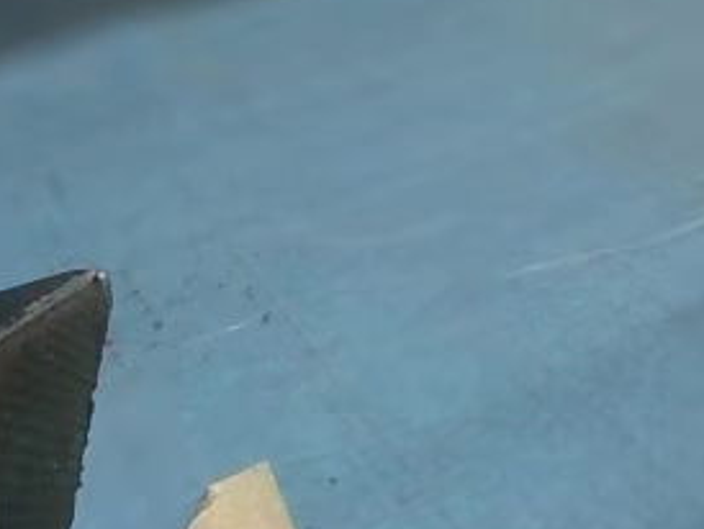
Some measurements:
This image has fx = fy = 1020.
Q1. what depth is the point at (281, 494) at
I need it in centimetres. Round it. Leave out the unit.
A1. 20

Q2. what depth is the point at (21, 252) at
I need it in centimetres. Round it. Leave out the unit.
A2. 28

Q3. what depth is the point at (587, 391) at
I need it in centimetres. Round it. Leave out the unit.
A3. 21

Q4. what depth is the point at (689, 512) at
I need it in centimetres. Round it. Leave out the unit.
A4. 18

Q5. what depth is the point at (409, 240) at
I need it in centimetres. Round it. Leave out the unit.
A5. 26

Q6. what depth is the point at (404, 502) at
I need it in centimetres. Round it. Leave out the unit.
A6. 19

